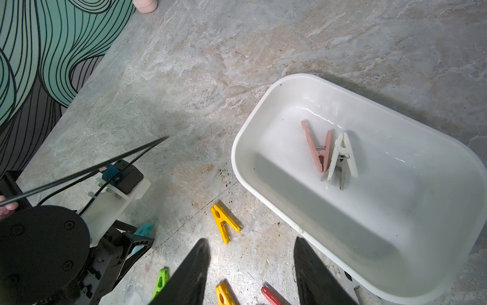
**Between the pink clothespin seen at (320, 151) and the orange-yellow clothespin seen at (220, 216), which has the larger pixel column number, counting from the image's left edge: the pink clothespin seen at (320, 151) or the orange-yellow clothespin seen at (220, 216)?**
The pink clothespin

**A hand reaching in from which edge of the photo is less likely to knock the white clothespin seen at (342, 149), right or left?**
Left

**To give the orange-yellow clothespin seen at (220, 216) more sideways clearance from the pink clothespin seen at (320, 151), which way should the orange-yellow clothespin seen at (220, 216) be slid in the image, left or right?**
Left

